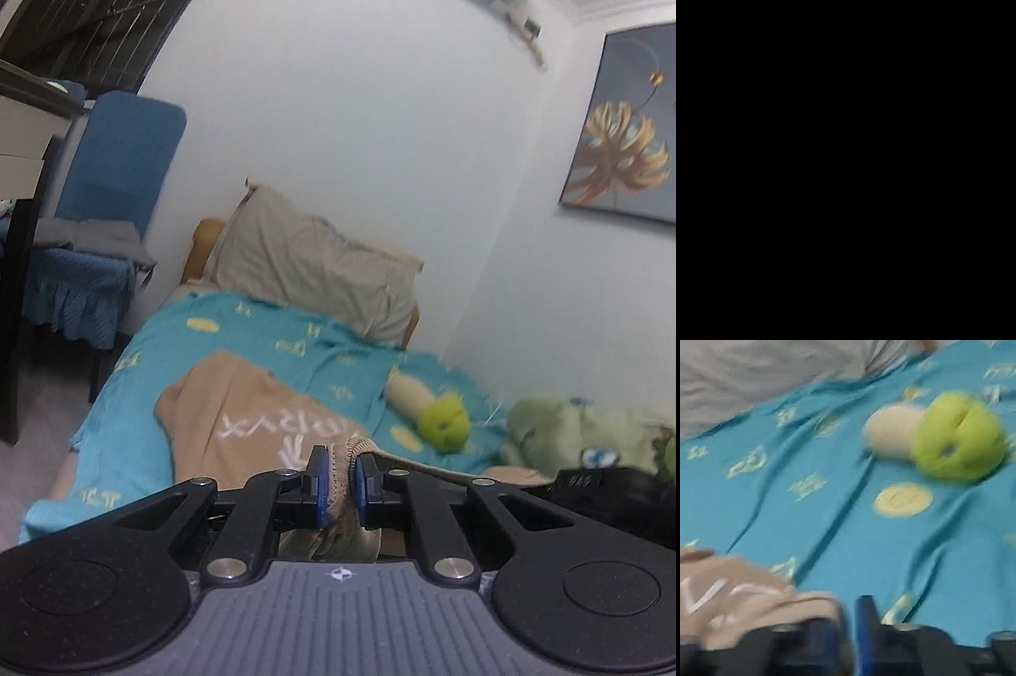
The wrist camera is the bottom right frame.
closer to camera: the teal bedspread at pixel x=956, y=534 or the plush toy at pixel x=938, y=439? teal bedspread
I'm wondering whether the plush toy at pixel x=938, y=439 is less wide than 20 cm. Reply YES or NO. YES
